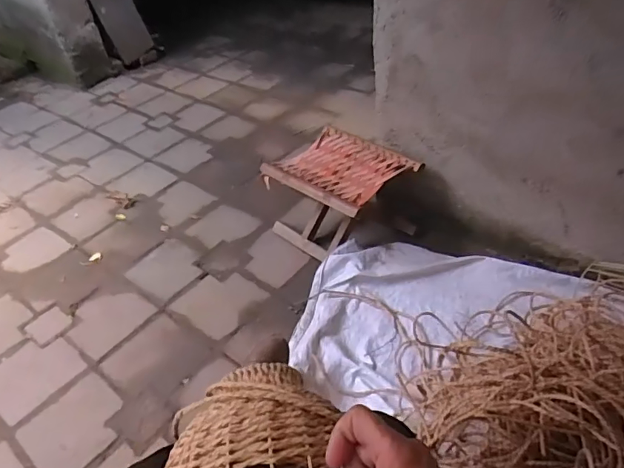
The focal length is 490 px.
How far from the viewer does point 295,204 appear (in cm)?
151.6

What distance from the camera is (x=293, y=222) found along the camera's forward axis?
1.47 metres

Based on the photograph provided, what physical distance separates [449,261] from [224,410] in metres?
0.96

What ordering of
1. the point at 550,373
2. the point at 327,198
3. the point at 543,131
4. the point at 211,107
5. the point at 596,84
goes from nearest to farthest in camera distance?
1. the point at 550,373
2. the point at 596,84
3. the point at 543,131
4. the point at 327,198
5. the point at 211,107

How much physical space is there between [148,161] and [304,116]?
630 mm

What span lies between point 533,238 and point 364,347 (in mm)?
506

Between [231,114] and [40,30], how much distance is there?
1060 mm

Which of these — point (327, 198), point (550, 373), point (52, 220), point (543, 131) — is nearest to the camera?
point (550, 373)

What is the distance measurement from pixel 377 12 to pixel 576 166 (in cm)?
54.5

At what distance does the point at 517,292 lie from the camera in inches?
46.29

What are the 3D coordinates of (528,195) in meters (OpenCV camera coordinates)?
(0.507, -0.090, 1.157)

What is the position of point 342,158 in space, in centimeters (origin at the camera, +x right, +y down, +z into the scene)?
(7.8, -19.6, 128.2)

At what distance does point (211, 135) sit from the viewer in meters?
1.94

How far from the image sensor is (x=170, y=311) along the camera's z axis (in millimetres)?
1237

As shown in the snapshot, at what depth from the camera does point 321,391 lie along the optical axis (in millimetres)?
1008

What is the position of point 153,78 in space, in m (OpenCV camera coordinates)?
(-0.803, -0.788, 2.502)

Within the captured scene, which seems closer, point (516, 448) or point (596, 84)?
point (516, 448)

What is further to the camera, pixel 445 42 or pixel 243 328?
pixel 243 328

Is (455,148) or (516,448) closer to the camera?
(516,448)

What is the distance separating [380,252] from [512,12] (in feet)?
2.03

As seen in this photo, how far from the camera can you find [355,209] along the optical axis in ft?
3.68

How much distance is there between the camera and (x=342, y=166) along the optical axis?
4.129 ft

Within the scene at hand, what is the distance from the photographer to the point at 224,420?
386 mm
